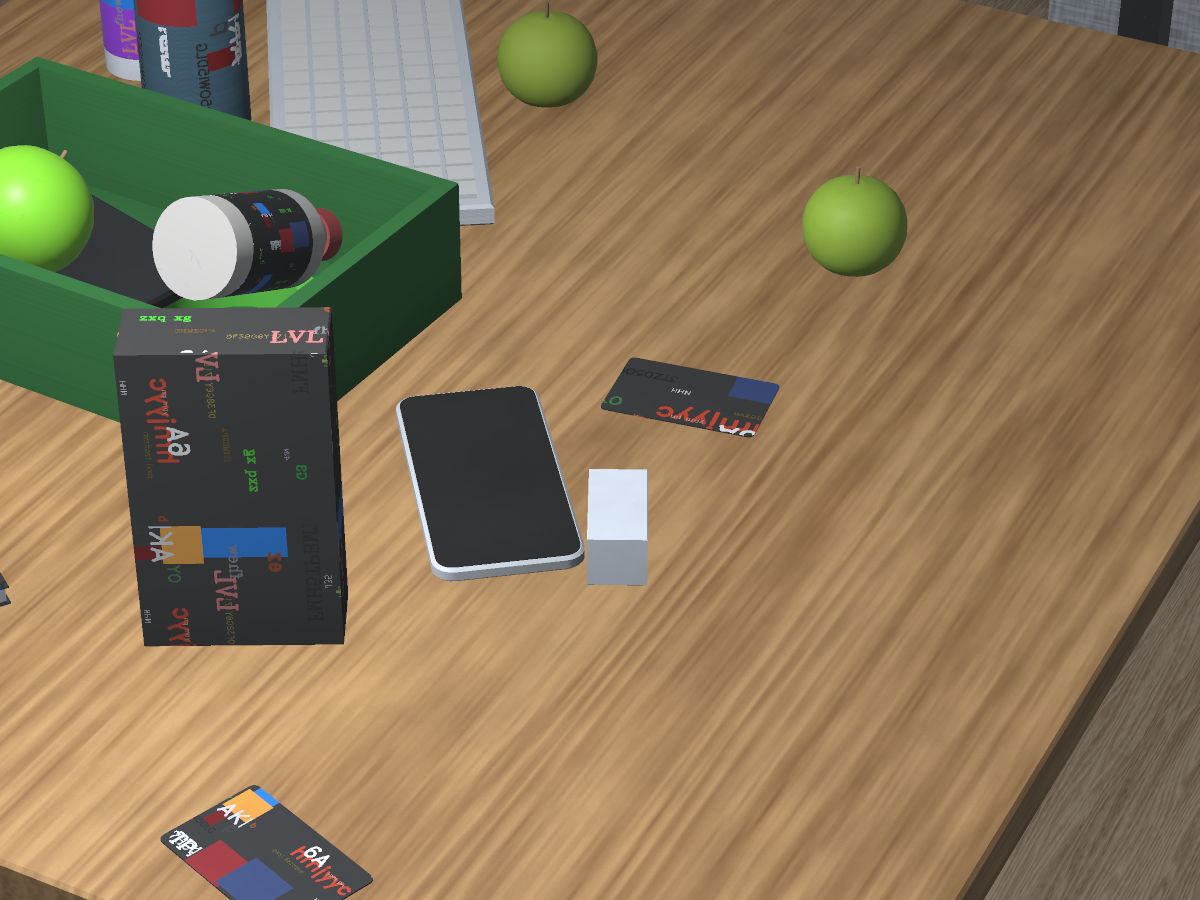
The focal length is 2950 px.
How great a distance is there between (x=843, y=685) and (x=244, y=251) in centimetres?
40.5

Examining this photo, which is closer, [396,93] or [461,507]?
[461,507]

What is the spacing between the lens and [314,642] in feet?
4.649

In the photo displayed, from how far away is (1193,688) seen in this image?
2.702 m

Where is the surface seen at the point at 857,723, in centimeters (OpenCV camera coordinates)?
(12.0, 12.7, 137.1)

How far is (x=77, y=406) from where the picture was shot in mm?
1588

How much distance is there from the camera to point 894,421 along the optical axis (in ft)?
5.180

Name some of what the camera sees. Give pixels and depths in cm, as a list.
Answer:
- card (264, 852): 129.6 cm
- block (617, 527): 145.0 cm

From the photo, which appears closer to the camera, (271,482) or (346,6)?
(271,482)

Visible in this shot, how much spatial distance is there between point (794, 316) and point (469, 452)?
0.759 ft

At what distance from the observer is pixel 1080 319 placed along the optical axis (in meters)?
1.664

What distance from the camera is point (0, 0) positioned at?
12.711 ft

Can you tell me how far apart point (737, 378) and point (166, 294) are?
315 millimetres

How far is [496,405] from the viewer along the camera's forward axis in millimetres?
1576

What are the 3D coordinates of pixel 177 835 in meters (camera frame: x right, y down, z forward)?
(-0.187, 0.170, 1.305)

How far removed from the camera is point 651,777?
134.0 cm

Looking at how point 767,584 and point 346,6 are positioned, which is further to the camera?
point 346,6

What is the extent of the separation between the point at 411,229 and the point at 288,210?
0.221 ft
